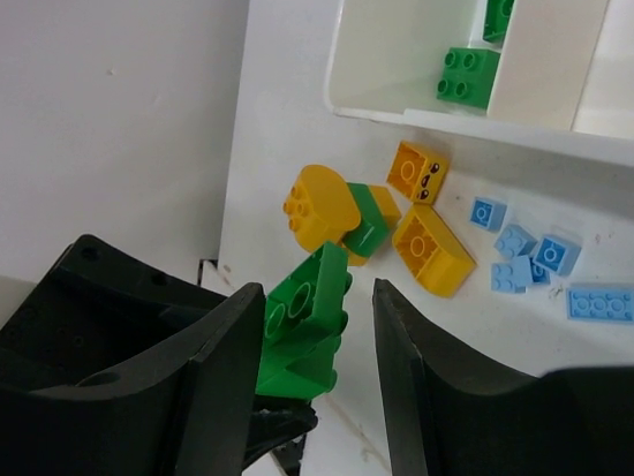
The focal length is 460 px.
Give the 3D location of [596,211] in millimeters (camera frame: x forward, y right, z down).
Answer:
(212, 134, -13)

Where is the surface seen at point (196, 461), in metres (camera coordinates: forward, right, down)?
(0.075, -0.020, 0.036)

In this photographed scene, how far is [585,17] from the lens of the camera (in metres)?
0.196

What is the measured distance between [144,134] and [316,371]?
62.8 cm

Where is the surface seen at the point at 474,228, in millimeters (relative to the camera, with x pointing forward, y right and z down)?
(278, 97, -6)

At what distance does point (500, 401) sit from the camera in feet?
0.133

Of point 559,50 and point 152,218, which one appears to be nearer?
point 559,50

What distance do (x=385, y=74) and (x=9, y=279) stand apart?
218mm

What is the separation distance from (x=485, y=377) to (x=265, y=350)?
0.311 feet

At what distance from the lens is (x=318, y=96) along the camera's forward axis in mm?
453

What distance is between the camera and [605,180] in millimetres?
209

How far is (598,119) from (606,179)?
1.12 inches

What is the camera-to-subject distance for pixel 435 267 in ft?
0.915

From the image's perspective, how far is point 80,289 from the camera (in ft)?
0.660

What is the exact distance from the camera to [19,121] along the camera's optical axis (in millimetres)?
612

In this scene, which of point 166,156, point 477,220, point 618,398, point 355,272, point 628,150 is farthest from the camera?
point 166,156

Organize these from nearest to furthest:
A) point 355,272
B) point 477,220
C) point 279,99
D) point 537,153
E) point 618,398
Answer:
1. point 618,398
2. point 537,153
3. point 477,220
4. point 355,272
5. point 279,99

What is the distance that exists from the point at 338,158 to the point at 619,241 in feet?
0.845

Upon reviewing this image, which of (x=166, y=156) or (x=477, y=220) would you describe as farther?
(x=166, y=156)

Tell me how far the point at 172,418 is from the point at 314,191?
25.5 centimetres

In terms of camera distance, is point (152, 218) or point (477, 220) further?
point (152, 218)

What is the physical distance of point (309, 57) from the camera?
47.3cm

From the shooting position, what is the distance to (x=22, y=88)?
0.604m
